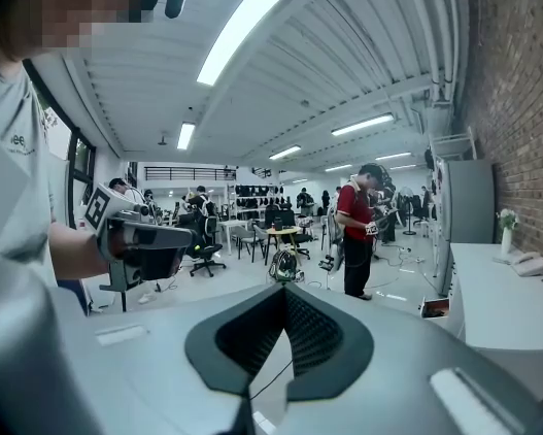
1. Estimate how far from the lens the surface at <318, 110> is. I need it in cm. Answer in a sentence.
The surface at <318, 110> sits 251.4 centimetres from the camera.
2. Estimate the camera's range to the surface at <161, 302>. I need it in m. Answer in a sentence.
The distance from the camera to the surface at <161, 302> is 1.789 metres.
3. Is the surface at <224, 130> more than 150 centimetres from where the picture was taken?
Yes
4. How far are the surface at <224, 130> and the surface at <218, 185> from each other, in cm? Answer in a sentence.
The actual distance between the surface at <224, 130> and the surface at <218, 185> is close to 186.0 centimetres.
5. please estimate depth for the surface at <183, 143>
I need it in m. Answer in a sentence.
The range from the camera to the surface at <183, 143> is 2.862 metres.
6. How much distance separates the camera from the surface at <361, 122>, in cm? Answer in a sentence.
The distance between the lens and the surface at <361, 122> is 220.4 centimetres.
